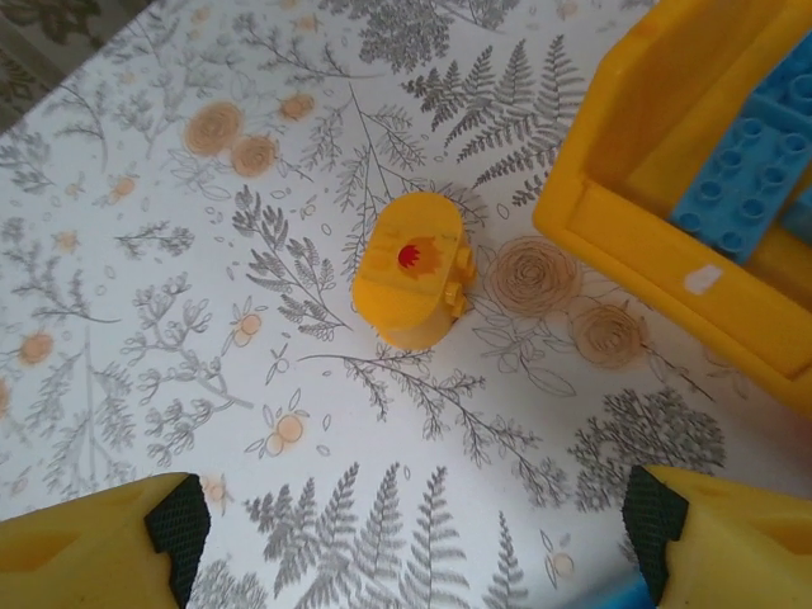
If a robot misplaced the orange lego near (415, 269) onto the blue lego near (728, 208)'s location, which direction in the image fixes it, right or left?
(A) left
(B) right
(A) left
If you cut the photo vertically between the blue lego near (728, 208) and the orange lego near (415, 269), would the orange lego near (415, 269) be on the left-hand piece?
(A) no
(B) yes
(B) yes
